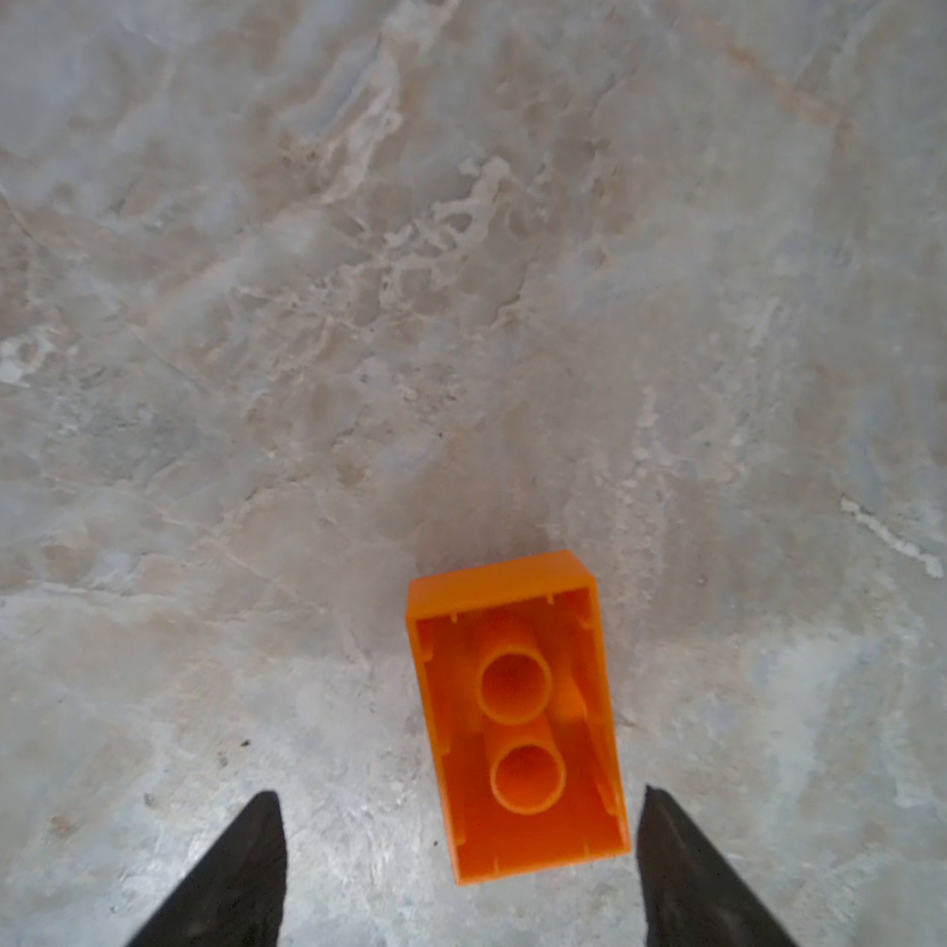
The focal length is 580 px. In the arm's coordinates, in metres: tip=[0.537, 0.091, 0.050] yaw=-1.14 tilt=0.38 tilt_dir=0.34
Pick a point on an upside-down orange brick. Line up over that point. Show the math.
Upside-down orange brick: at (515, 719)
Where the gripper would land: (453, 784)
Offset right in the picture ≈ 0.011 m
Offset up in the picture ≈ 0.012 m
Picture right, in the arm's axes = (cos(yaw), sin(yaw)) = (cos(-1.14), sin(-1.14)) = (0.418, -0.909)
Picture up, in the arm's axes = (-sin(yaw), cos(yaw)) = (0.909, 0.418)
Move = offset right * picture right + offset up * picture up = 0.011 * (0.418, -0.909) + 0.012 * (0.909, 0.418) = (0.016, -0.005) m
New position = tip + move = (0.537, 0.091) + (0.016, -0.005) = (0.553, 0.086) m
Distance to move = sqrt(0.016^2 + (-0.005)^2) = 0.017 m
Lined up before the move (within 0.02 m)? 0.017 < 0.02, so yes
